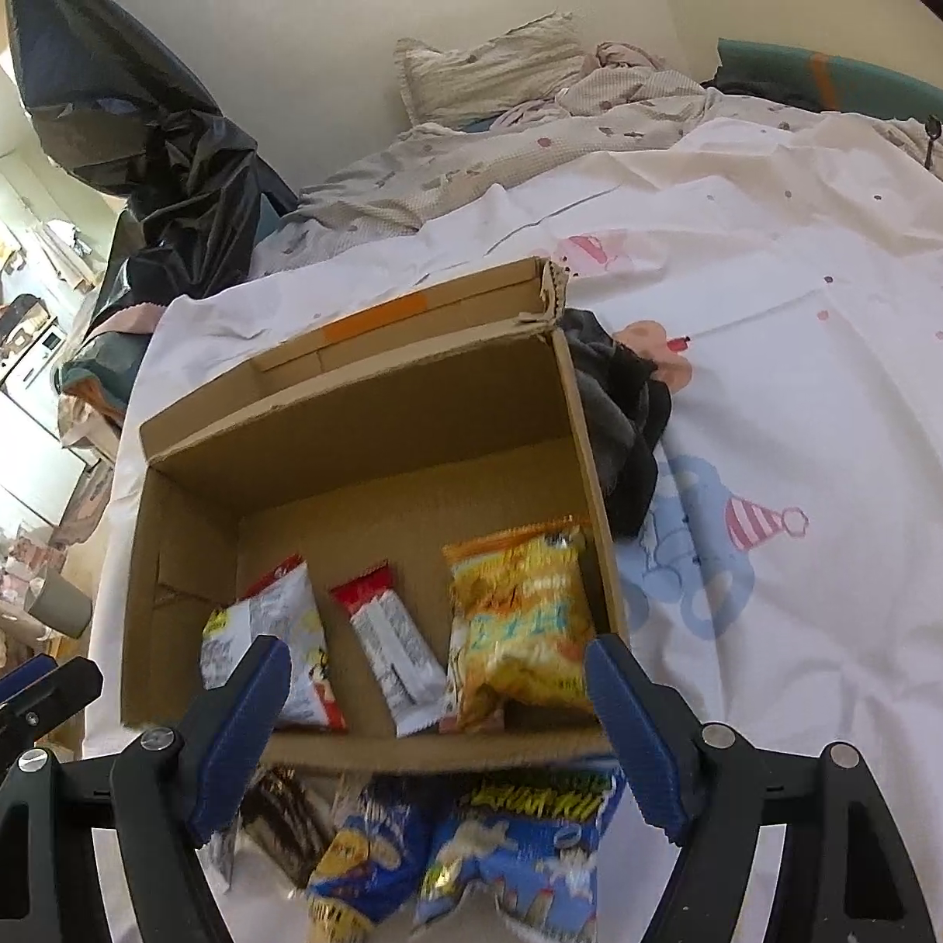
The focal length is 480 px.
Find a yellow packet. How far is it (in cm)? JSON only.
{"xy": [523, 629], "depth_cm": 20.1}
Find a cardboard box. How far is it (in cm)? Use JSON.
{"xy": [424, 421], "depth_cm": 27.3}
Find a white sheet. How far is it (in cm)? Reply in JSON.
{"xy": [842, 604], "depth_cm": 18.1}
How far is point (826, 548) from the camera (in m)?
0.20
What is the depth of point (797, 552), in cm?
20.7
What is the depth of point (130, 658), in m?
0.24
